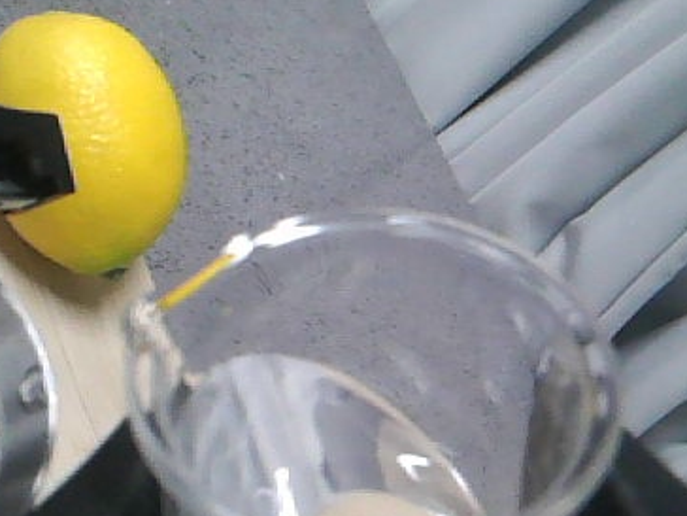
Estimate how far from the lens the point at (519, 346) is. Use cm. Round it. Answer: 11
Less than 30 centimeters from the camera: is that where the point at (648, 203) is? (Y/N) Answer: N
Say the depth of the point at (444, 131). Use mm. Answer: 656
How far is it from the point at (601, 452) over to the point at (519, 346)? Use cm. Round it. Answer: 2
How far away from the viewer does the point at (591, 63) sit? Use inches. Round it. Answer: 23
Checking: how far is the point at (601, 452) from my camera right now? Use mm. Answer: 94
